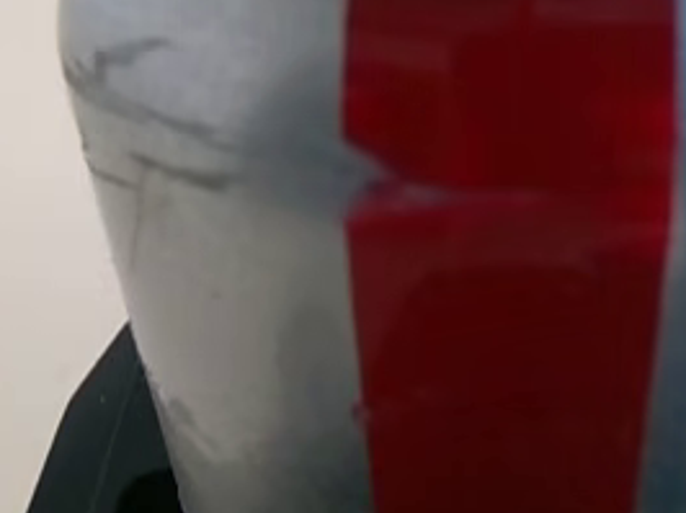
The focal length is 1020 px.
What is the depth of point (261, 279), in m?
0.061
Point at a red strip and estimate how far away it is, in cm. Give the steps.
Pixel: (509, 96)
Edges: (352, 275), (661, 275)
Apparent size = 661 - 352 = 309 px
True size ~ 1.7 cm
Distance from the camera = focal length * true size / apparent size = 1020 * 1.7 / 309 = 5.6 cm
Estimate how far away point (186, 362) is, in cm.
6.9
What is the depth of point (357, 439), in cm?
6.5
